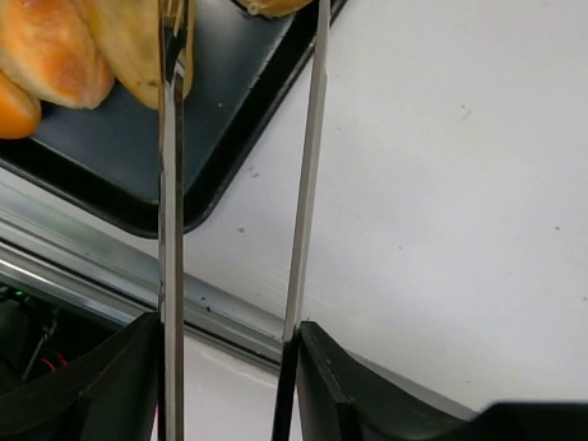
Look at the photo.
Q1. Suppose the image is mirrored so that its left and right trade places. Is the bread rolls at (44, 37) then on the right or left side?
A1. right

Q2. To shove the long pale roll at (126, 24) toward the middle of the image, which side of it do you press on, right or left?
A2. left

